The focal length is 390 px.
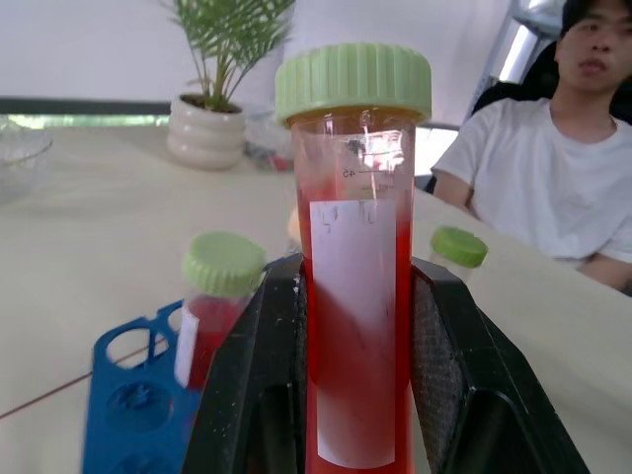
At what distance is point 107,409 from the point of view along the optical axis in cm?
16.9

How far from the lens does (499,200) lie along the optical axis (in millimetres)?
909

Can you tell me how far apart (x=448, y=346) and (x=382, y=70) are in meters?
0.050

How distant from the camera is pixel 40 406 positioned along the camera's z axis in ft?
0.657

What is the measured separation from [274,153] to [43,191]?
31.4 cm

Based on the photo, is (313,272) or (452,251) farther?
(452,251)

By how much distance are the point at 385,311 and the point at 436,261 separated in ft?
0.582

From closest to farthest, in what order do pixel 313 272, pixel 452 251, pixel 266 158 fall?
pixel 313 272
pixel 452 251
pixel 266 158

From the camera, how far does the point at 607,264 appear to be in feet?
2.712

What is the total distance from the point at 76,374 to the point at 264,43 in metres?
0.412

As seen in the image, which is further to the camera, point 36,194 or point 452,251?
point 36,194

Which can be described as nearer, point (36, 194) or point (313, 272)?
point (313, 272)

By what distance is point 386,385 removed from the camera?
8.5cm

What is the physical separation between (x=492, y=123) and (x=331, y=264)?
0.973 meters

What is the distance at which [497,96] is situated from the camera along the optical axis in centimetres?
102.9

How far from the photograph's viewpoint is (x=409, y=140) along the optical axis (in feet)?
0.265

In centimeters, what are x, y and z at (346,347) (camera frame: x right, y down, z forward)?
(0.6, 2.3, 8.2)

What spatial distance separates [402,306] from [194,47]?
1.530ft

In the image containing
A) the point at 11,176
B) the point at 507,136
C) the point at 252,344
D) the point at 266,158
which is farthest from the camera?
the point at 507,136

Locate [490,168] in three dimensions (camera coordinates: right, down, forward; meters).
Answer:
(0.409, -0.167, 0.916)

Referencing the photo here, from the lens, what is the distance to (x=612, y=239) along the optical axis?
82.3 centimetres

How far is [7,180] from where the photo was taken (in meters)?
0.341

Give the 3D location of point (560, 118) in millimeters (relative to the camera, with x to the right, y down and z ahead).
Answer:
(547, -271, 865)
